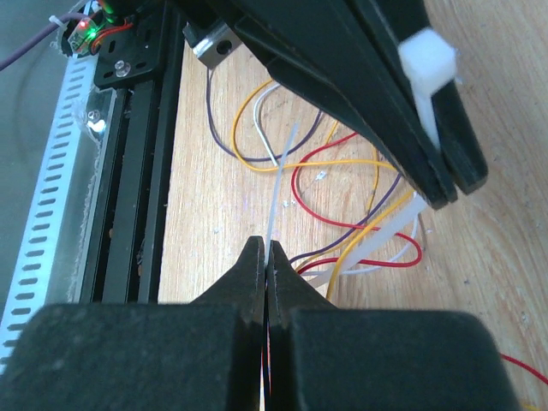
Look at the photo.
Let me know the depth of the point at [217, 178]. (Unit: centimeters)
Around 24.2 centimeters.

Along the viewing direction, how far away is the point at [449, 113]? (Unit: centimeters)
Around 7.0 centimeters.

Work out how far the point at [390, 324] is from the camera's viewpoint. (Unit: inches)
Around 1.3 inches.

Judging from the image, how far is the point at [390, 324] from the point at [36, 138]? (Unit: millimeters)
Around 370 millimeters.

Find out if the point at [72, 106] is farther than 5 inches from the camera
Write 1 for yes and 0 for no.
1

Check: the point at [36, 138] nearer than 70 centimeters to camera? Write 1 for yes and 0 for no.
1

